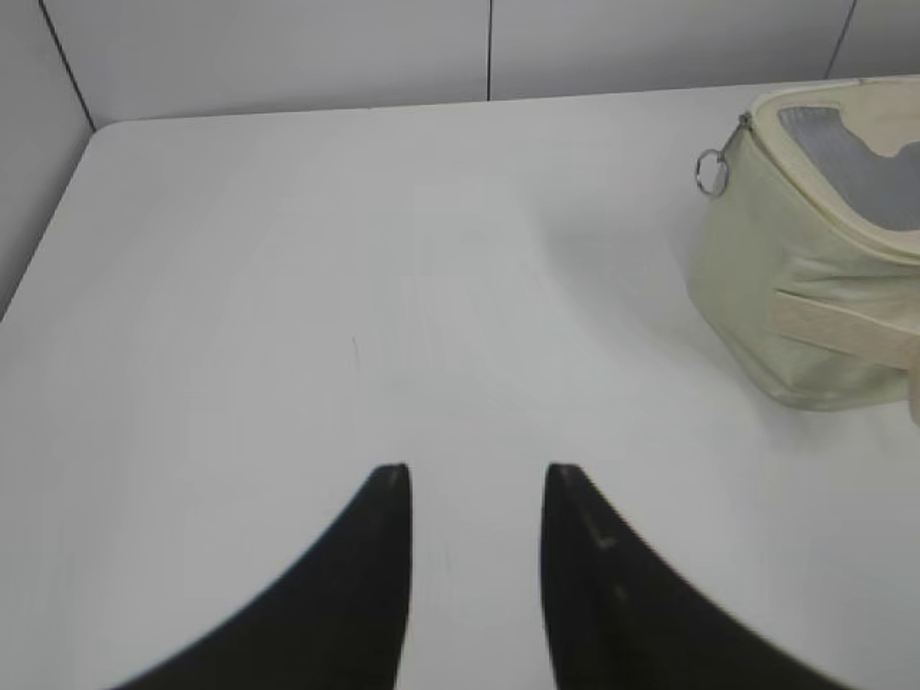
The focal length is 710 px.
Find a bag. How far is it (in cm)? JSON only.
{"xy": [805, 272], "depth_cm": 39.1}
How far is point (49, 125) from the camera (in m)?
0.660
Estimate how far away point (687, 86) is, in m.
0.788
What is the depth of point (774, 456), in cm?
42.7
